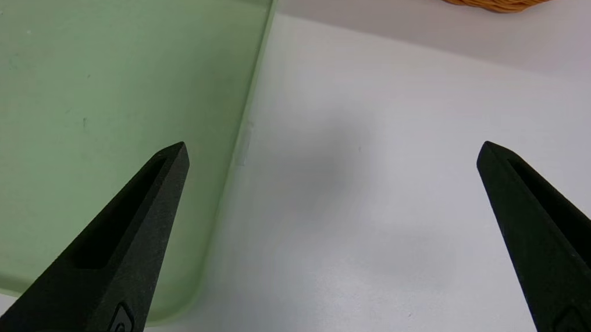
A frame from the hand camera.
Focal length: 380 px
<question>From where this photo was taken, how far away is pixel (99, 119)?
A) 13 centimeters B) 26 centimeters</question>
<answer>B</answer>
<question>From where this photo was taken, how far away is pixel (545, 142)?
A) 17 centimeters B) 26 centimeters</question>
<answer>B</answer>
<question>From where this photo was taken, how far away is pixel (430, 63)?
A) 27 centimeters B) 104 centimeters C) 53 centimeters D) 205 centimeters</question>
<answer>A</answer>
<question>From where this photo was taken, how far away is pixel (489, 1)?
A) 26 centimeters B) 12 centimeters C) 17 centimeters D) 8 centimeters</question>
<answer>A</answer>
